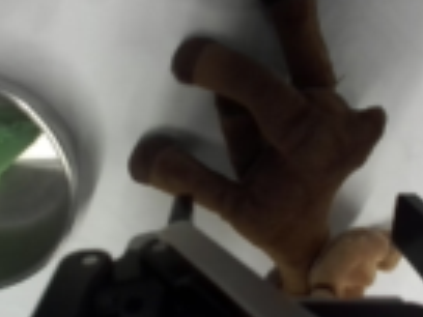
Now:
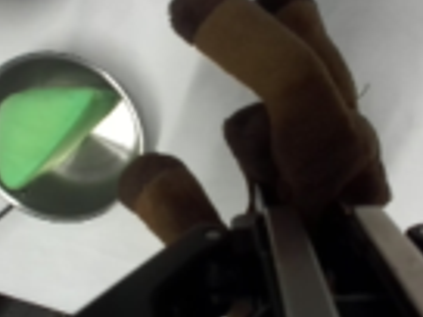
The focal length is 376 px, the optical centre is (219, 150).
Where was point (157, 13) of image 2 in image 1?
[96, 14]
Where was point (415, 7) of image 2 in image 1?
[420, 17]
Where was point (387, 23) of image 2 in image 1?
[386, 35]
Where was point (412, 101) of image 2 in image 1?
[410, 128]
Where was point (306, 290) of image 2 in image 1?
on the gripper
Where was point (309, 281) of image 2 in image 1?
on the gripper
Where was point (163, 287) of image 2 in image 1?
on the gripper
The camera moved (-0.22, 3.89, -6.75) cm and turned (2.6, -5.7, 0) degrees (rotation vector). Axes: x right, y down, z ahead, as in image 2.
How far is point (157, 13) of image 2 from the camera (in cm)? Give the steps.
Match in image 1: (96, 14)
Lens distortion: small
With the camera's turn undone = (96, 14) rotated by (-2.6, 5.7, 0) degrees = (138, 36)
Disparity in y = 36 - 13 = 23 px
Pixels from centre = 36 - 150 = -114 px
Depth = (focal length * move down - pixels from centre * move ahead) / disparity = (376 * 3.89 - (-114) * (-6.75)) / 23 = (1462.64 - 769.5) / 23 = 693.14 / 23 = 30.1 cm
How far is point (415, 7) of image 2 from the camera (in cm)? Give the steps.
Match in image 1: (420, 17)
Lens distortion: small
With the camera's turn undone = (420, 17) rotated by (-2.6, 5.7, 0) degrees = (467, 28)
Disparity in x = 467 - 415 = 52 px
Pixels from centre = 467 - 219 = 248 px
Depth = (focal length * move right - pixels from centre * move ahead) / disparity = (376 * (-0.22) - 248 * (-6.75)) / 52 = (-82.72 - (-1674)) / 52 = 1591.28 / 52 = 30.6 cm
